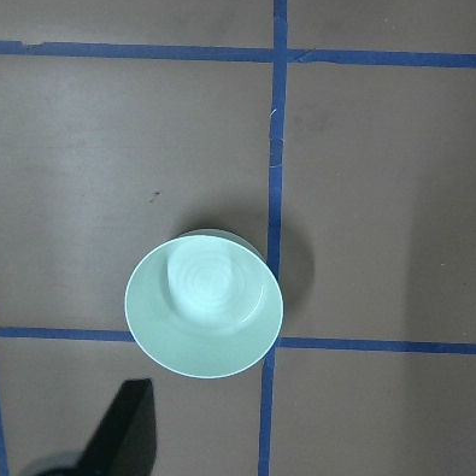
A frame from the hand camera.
What is the separation between the fingertips and the mint-green bowl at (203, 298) (inches)?
Answer: 13 inches.
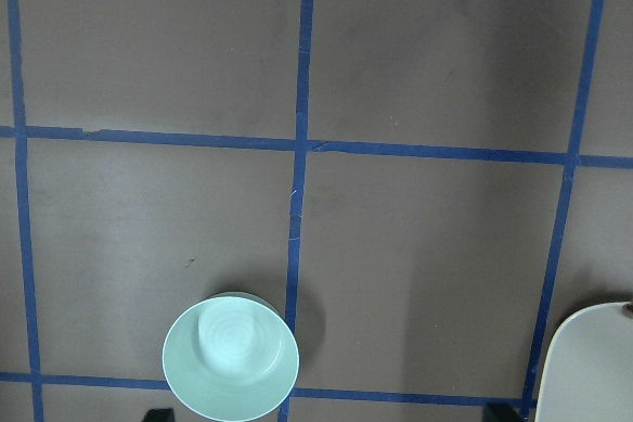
What is the separation between the fingertips and the mint-green bowl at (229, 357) (inches)?
Answer: 14 inches.
